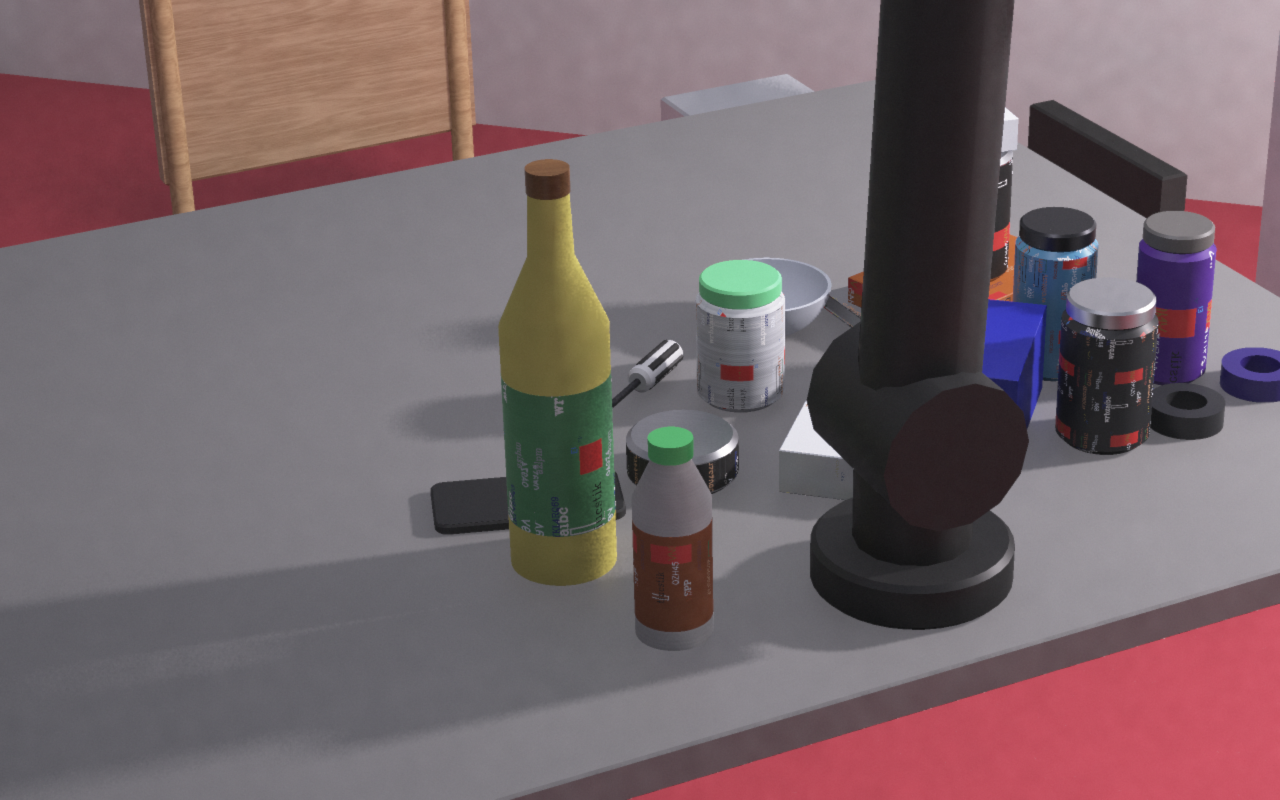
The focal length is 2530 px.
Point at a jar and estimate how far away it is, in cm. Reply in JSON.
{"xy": [1106, 366], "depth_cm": 188.8}
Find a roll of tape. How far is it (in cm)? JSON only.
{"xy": [1187, 411], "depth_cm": 194.8}
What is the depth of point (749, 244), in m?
2.297
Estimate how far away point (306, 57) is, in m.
3.167
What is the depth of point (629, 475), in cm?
190.3
